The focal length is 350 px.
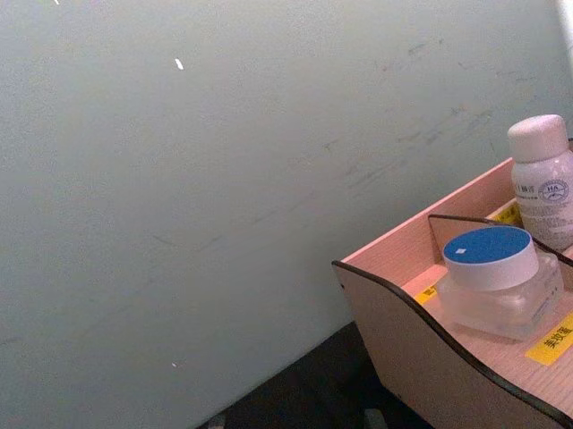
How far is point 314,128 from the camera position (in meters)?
0.39

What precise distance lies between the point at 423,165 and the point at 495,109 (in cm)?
13.4

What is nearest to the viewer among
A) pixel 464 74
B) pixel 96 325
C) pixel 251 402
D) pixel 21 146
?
pixel 21 146

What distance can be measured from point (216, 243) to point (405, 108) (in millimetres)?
275

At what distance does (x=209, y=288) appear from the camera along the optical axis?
39.0 centimetres

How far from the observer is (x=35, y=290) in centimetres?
33.2

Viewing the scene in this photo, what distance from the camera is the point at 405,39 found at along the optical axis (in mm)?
407

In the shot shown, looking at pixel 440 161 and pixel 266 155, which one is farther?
pixel 440 161

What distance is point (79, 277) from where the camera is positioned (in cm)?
34.3

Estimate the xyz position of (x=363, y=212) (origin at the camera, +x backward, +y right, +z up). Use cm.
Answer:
(-43.7, 9.4, -0.4)

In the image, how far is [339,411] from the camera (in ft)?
1.15

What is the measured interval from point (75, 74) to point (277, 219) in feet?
0.78

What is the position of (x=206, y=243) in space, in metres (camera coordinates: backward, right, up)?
(-0.379, -0.087, -0.037)

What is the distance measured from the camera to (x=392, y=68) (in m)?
0.41

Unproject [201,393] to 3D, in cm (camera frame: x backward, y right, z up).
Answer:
(-41.4, -10.2, -21.8)

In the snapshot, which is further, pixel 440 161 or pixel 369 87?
pixel 440 161

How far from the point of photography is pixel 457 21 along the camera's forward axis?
426 millimetres

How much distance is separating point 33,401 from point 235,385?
20.6cm

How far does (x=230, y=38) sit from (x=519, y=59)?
39.0 centimetres

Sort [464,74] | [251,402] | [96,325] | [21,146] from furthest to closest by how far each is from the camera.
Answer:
[464,74], [251,402], [96,325], [21,146]

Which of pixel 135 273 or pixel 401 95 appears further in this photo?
pixel 401 95

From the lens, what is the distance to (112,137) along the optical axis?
1.074ft

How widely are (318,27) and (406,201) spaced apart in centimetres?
23.5
